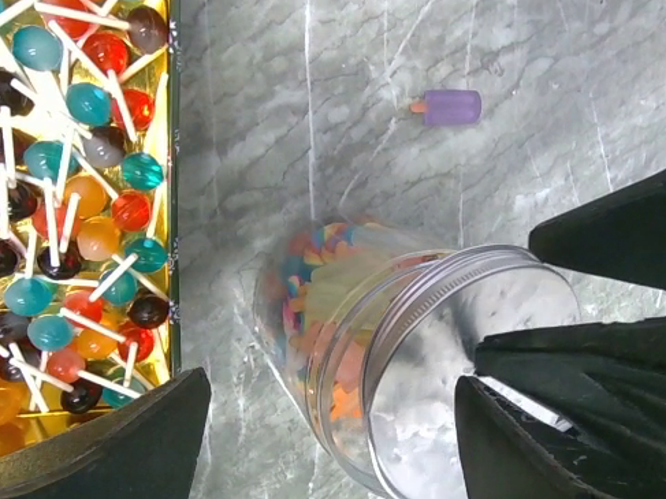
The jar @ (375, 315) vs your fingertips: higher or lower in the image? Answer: higher
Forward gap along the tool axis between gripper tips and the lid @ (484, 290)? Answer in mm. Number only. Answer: 23
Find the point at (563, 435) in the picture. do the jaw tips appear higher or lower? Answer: higher
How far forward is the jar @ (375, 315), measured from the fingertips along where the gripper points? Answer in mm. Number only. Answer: 18
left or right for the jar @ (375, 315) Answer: right
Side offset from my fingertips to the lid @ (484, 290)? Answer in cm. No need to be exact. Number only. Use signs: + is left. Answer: -4
